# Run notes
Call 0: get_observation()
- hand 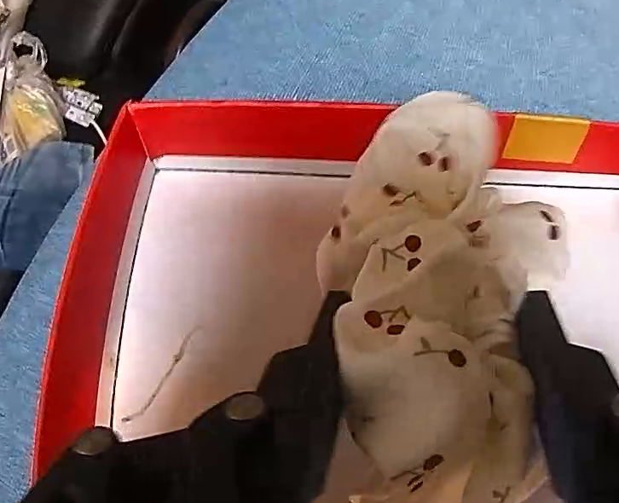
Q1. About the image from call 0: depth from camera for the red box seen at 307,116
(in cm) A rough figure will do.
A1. 15

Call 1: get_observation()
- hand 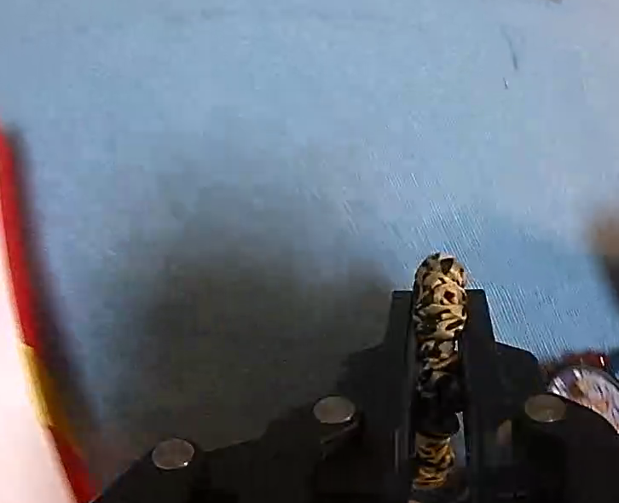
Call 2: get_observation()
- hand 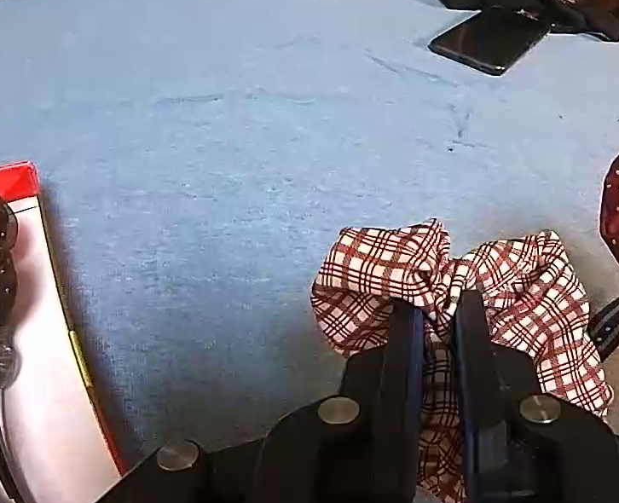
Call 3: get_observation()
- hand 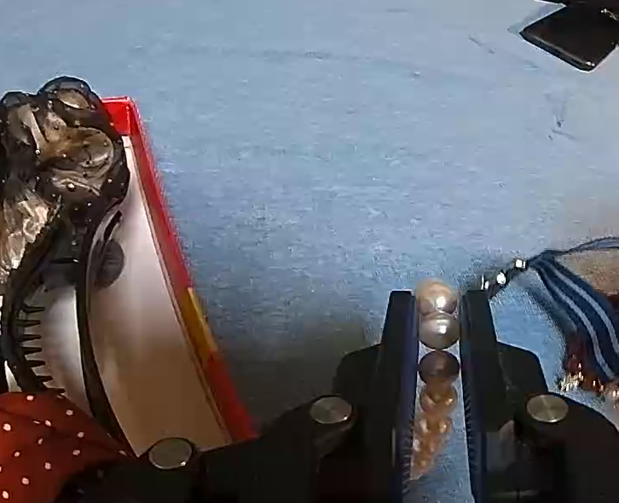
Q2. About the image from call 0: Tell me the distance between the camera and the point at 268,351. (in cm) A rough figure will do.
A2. 14

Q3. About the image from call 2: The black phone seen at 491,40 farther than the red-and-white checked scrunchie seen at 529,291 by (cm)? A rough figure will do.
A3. 33

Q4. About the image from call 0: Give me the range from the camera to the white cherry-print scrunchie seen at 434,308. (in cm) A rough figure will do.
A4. 10

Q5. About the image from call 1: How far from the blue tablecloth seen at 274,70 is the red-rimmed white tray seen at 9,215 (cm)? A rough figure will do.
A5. 15

